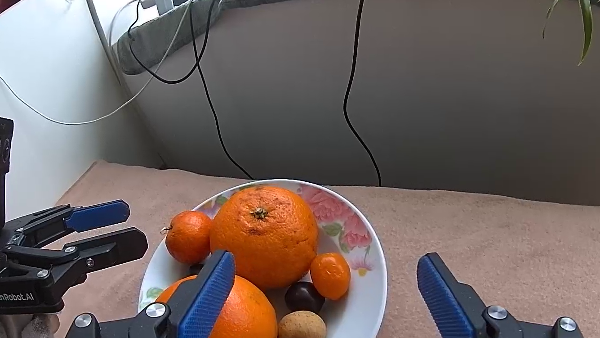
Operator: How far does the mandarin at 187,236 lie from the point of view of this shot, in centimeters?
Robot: 17.2
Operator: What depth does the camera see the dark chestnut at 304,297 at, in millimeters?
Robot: 156
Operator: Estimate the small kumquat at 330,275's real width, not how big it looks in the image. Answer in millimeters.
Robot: 24
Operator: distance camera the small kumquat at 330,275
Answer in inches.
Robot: 6.1
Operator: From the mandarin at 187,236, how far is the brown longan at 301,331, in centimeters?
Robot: 10.1
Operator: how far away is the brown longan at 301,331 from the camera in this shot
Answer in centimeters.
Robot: 13.2
